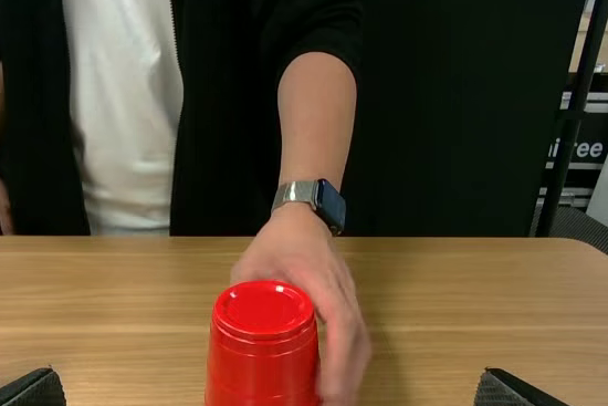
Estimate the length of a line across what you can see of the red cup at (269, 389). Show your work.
True size ~ 6.6 cm
Edges: (206, 389), (315, 389)
Size in pixels = 315 - 206 = 109 px
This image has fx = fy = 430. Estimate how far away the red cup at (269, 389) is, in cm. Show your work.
Depth = focal length * true size / size in pixels = 430 * 6.6 / 109 = 26.0 cm
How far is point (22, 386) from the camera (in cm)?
8.2
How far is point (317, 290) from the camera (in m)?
0.277
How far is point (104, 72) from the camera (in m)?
0.576
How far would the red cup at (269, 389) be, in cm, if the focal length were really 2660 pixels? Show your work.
Depth = focal length * true size / size in pixels = 2660 * 6.6 / 109 = 161.1 cm
